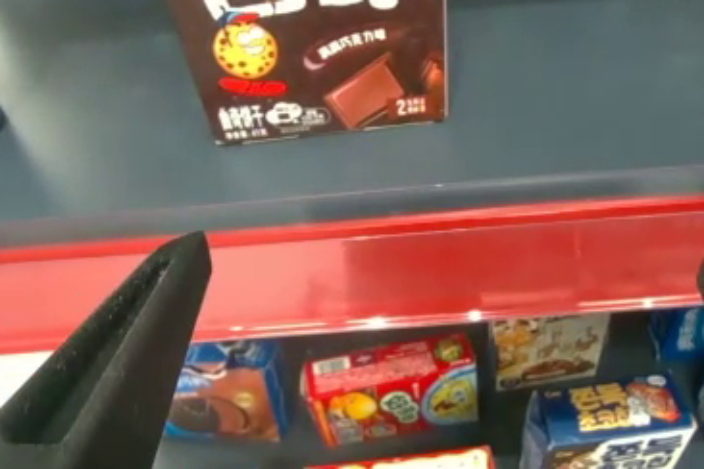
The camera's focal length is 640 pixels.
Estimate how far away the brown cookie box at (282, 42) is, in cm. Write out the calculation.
Physical span ~ 9.2 cm
Edge pixels: (182, 44), (446, 41)
Span in pixels = sqrt((446 - 182)**2 + (44 - 41)**2) = 264 px
Depth = focal length * physical span / span in pixels = 640 * 9.2 / 264 = 22.3 cm
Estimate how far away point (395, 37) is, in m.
0.225
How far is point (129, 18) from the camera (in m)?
0.327
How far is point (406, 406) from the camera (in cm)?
57.7
